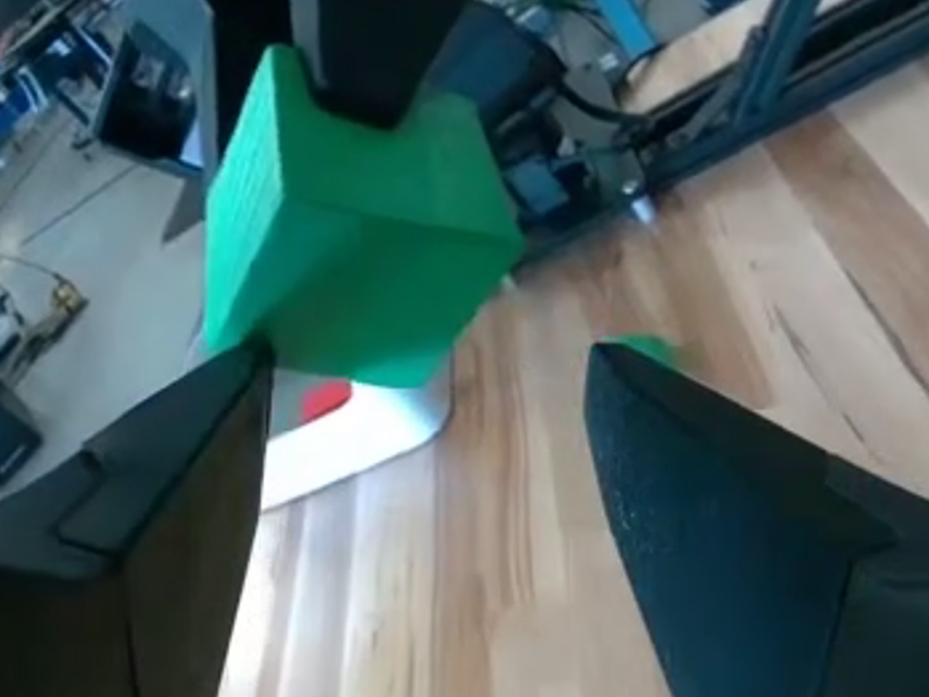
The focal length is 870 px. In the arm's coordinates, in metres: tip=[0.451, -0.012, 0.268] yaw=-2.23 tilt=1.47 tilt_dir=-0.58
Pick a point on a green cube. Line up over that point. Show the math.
Green cube: pixel (358, 243)
Where the gripper would land: (441, 386)
Offset right in the picture: about 0.006 m (measured parallel to the ground, though from here the point appears left of the landing spot)
Offset up in the picture: about -0.004 m
Picture right, in the arm's axes = (cos(yaw), sin(yaw)) = (cos(-2.23), sin(-2.23)) = (-0.612, -0.790)
Picture up, in the arm's axes = (-sin(yaw), cos(yaw)) = (0.790, -0.612)
Move = offset right * picture right + offset up * picture up = 0.006 * (-0.612, -0.790) + (-0.004) * (0.790, -0.612) = (-0.007, -0.002) m
Target = tip + move = (0.451, -0.012) + (-0.007, -0.002) = (0.444, -0.014) m
Distance to move = sqrt((-0.007)^2 + (-0.002)^2) = 0.007 m
Already lined up (within 0.02 m)? 0.007 < 0.02, so yes
